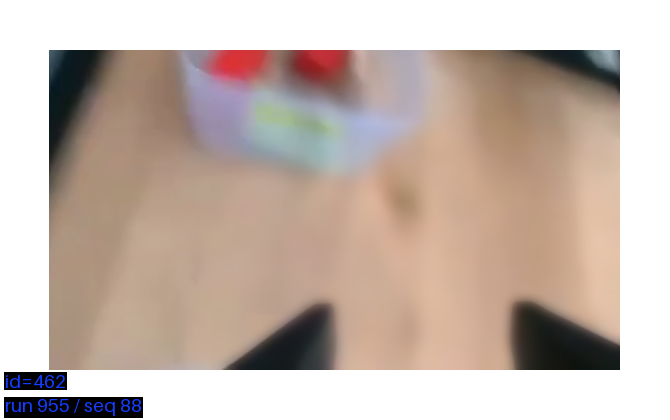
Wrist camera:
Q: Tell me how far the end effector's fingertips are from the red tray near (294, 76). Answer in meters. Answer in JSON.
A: {"answer_m": 0.297}
